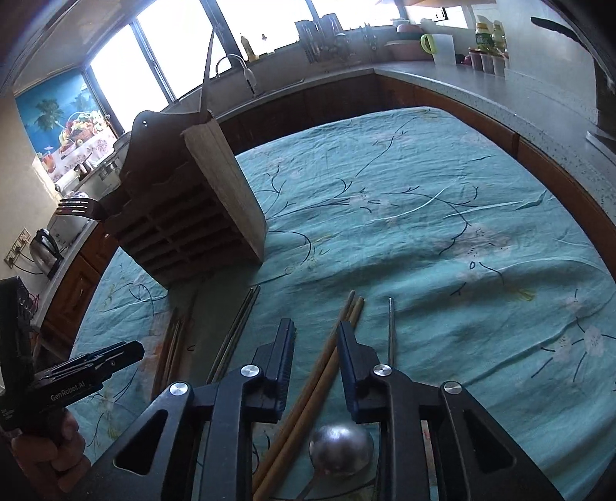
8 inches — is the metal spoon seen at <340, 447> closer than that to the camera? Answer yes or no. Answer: Yes.
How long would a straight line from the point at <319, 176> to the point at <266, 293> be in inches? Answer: 6.9
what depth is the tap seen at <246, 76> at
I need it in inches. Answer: 43.6
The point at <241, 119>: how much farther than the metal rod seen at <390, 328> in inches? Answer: 33.4
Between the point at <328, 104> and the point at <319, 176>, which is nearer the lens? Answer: point at <319, 176>
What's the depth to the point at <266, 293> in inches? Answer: 7.6
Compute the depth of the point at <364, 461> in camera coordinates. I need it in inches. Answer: 3.6
